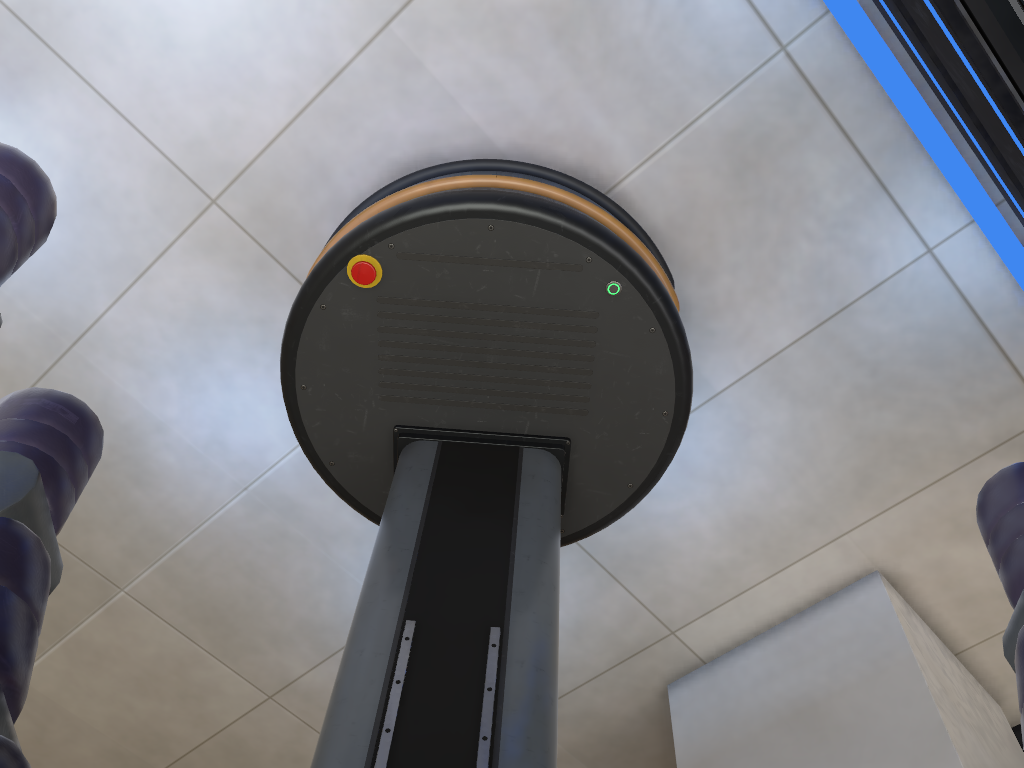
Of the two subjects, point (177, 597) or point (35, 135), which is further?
point (177, 597)

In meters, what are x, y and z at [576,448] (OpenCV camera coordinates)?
(0.094, 0.094, 1.339)

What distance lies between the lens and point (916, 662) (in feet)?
5.071

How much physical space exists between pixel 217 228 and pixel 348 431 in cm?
42.0

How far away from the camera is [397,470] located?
1.283 meters

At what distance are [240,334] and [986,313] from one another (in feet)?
4.056

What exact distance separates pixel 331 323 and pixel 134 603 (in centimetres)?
99.3

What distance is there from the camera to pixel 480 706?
0.913 metres

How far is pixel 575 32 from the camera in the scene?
1302 mm

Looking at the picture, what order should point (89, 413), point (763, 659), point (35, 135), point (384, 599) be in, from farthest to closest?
point (763, 659) → point (35, 135) → point (384, 599) → point (89, 413)

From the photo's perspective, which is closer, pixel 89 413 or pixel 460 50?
pixel 89 413

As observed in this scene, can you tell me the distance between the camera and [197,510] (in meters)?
1.769

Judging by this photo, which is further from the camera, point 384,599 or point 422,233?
point 422,233

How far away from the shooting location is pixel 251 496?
5.724ft

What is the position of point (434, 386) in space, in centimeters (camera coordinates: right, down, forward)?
(-11.0, 0.4, 129.9)

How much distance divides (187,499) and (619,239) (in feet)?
3.375

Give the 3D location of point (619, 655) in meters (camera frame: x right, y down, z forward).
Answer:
(0.223, 0.562, 1.897)

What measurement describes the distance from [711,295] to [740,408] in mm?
224

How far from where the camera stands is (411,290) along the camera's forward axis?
4.031 ft

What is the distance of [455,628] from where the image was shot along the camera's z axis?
39.50 inches

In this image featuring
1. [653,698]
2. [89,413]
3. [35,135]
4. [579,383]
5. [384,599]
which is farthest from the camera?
[653,698]

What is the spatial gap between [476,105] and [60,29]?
2.024 feet

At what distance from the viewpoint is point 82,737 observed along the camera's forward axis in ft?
6.952
